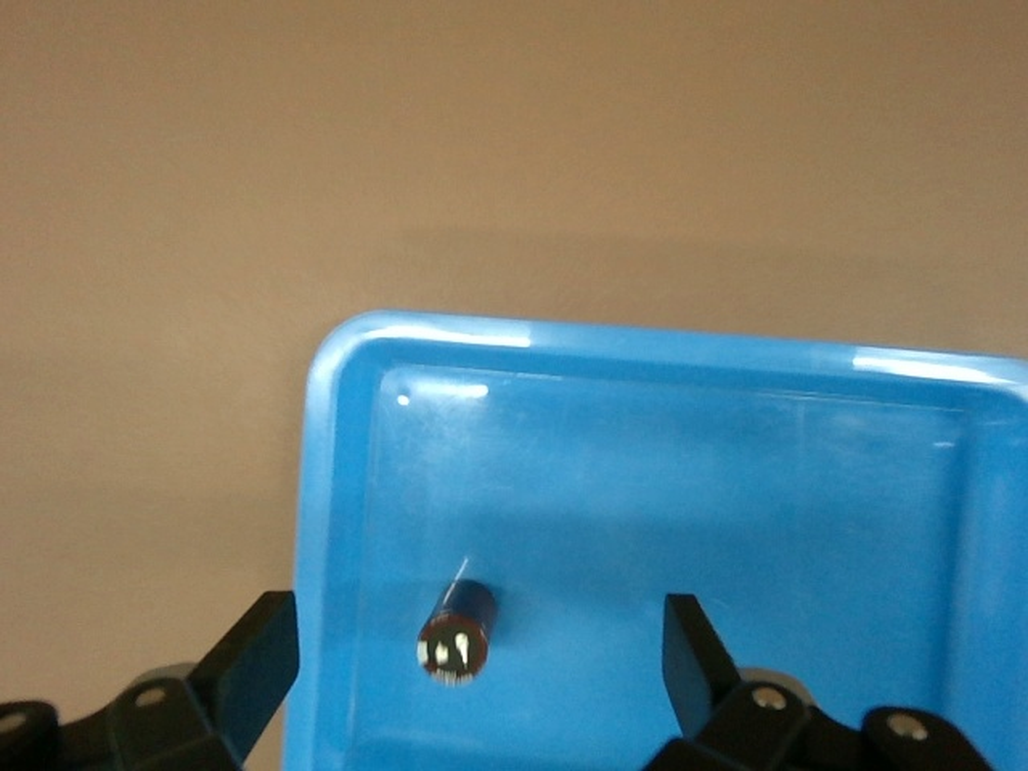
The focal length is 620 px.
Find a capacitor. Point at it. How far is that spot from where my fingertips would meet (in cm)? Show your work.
Where the fingertips would meet: at (480, 627), depth: about 16.4 cm
Capacitor: at (458, 627), depth: about 25.0 cm
Ahead = object depth - fingertip depth = 25.0 - 16.4 = 8.6 cm
Right of the fingertips: about -1.4 cm
Down from the fingertips: about 3.2 cm
Distance = sqrt(ahead^2 + right^2 + down^2) = sqrt(8.6^2 + (-1.4)^2 + 3.2^2) = 9.3 cm
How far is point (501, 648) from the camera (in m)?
0.30
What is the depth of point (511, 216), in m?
0.29
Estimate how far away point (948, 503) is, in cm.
28.6
